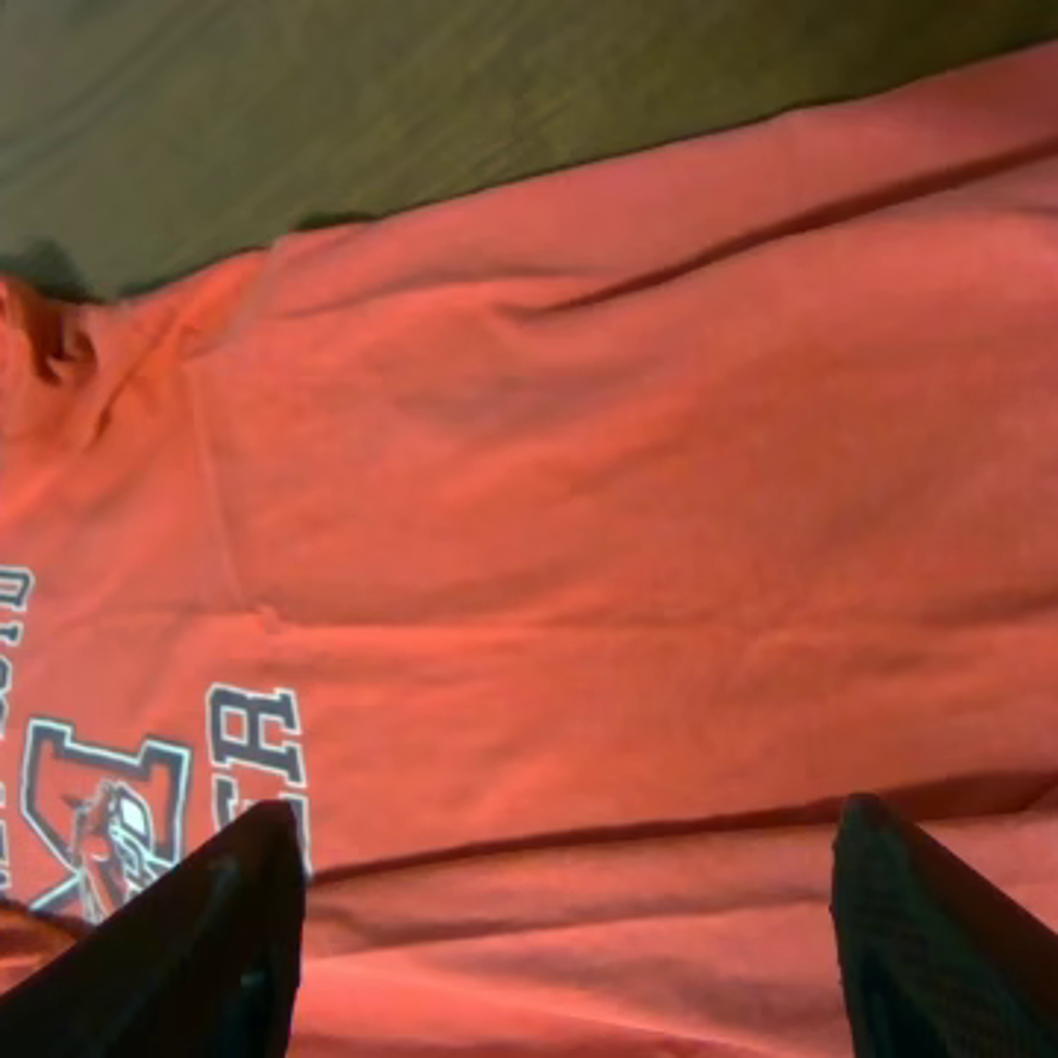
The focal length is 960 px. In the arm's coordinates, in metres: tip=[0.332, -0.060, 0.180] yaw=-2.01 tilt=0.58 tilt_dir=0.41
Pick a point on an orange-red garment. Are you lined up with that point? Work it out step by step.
Orange-red garment: pixel (868, 445)
Where the gripper would land: (866, 616)
Offset right in the image ≈ 0.000 m
Offset up in the image ≈ 0.047 m
Image right, in the arm's axes = (cos(yaw), sin(yaw)) = (cos(-2.01), sin(-2.01)) = (-0.425, -0.905)
Image up, in the arm's axes = (-sin(yaw), cos(yaw)) = (0.905, -0.425)
Move = offset right * image right + offset up * image up = 0.000 * (-0.425, -0.905) + 0.047 * (0.905, -0.425) = (0.043, -0.020) m
New position = tip + move = (0.332, -0.060) + (0.043, -0.020) = (0.375, -0.080) m
Length of the move = sqrt(0.043^2 + (-0.020)^2) = 0.047 m
Lined up (within 0.02 m)? 0.047 >= 0.02, so no
